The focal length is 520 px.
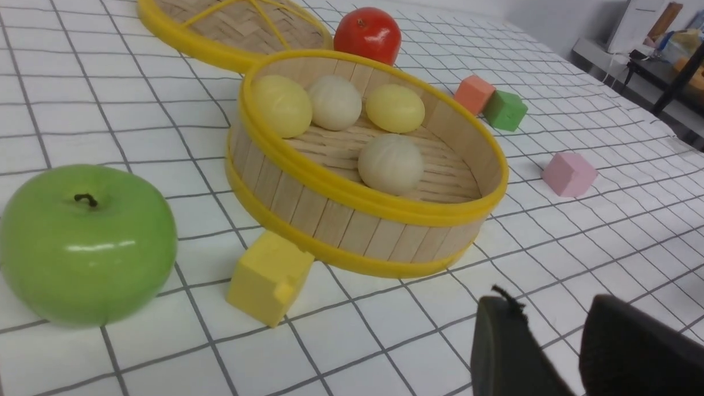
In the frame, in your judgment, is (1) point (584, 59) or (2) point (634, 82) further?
(1) point (584, 59)

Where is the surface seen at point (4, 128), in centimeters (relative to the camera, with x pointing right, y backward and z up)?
(-23.2, -34.7, 4.7)

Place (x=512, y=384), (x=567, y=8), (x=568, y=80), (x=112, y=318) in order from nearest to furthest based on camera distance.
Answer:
(x=512, y=384), (x=112, y=318), (x=568, y=80), (x=567, y=8)

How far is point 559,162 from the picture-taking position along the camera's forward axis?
54.5cm

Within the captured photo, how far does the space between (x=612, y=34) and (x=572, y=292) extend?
1.190 meters

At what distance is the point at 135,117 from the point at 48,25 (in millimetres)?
146

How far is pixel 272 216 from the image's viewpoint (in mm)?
350

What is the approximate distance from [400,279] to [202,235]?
139mm

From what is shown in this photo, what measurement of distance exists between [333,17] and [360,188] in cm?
48.8

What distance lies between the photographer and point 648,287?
46.5 centimetres

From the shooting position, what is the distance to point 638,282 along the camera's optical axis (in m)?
0.467

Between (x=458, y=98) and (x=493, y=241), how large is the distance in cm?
25.7

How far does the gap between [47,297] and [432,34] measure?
2.417 ft

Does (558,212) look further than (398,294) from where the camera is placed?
Yes

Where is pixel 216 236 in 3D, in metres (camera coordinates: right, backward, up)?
(-0.089, -0.338, -0.025)

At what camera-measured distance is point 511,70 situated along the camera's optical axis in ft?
2.728

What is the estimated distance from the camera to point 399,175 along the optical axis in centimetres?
38.3

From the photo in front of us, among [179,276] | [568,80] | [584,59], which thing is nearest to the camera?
[179,276]

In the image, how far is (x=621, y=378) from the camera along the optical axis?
0.098 m

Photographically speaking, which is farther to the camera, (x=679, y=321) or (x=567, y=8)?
(x=567, y=8)

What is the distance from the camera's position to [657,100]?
1266mm

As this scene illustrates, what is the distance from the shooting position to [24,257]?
220mm

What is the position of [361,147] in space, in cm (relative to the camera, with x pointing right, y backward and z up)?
(0.8, -43.3, 4.2)
